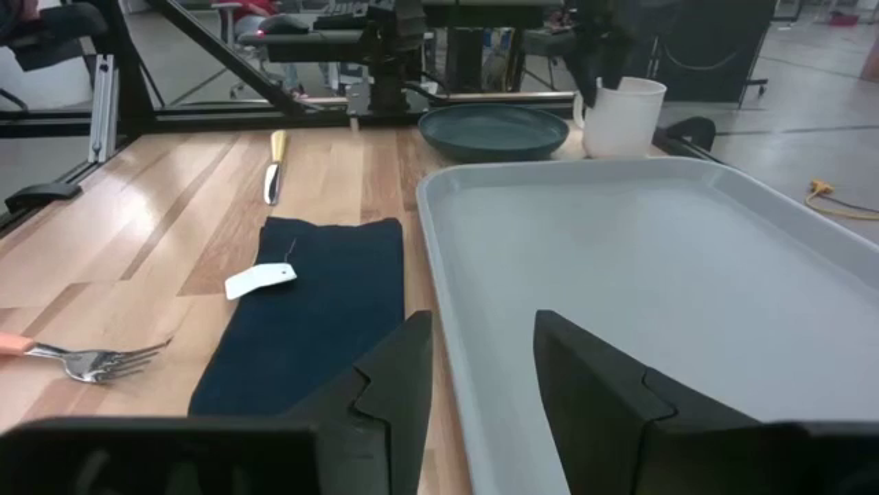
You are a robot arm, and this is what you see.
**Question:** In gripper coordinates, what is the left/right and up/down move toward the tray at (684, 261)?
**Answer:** Right 193 mm, down 85 mm.

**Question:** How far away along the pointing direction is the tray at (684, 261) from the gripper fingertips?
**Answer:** 252 mm.

